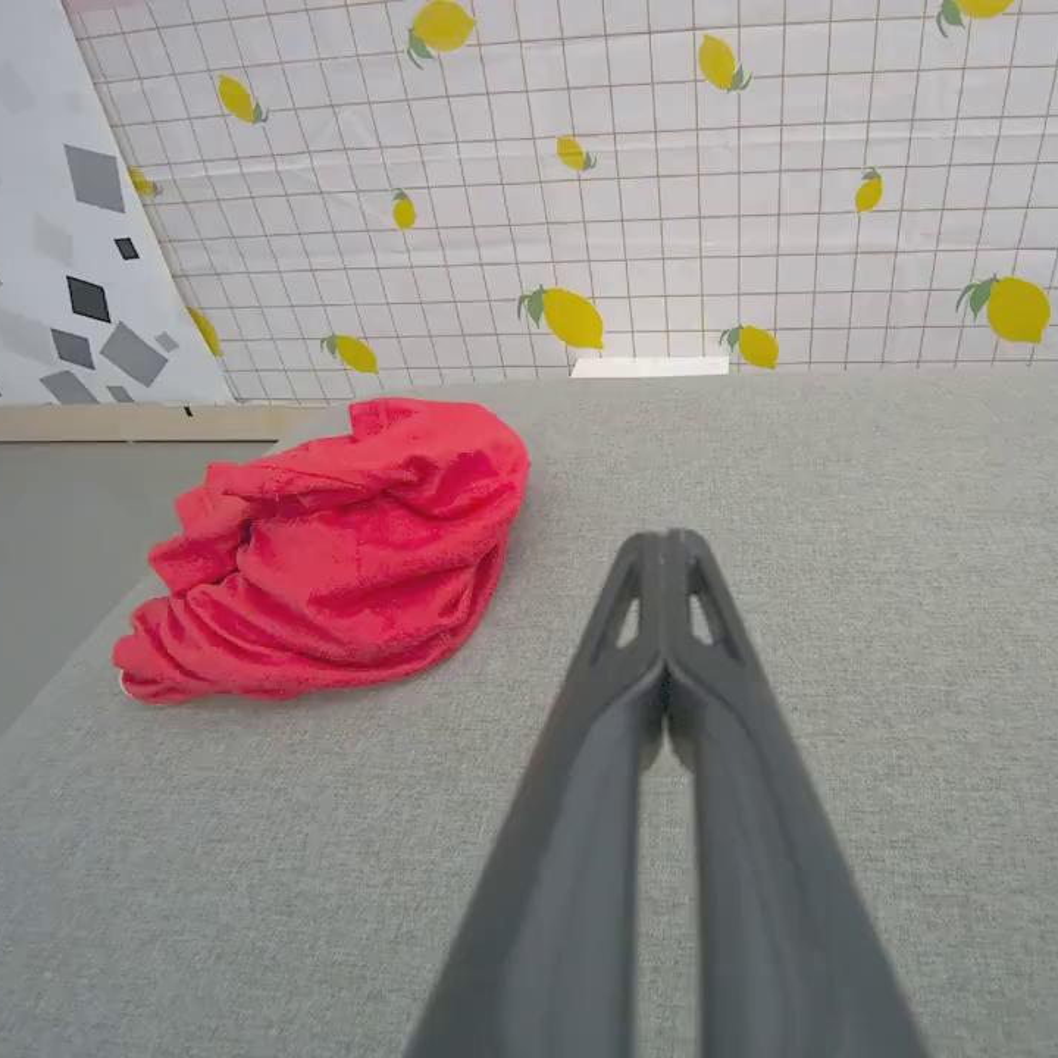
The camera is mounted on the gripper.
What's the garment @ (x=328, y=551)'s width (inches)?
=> 4.1 inches
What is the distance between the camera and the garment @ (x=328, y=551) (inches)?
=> 11.4 inches
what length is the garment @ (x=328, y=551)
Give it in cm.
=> 16.2 centimetres
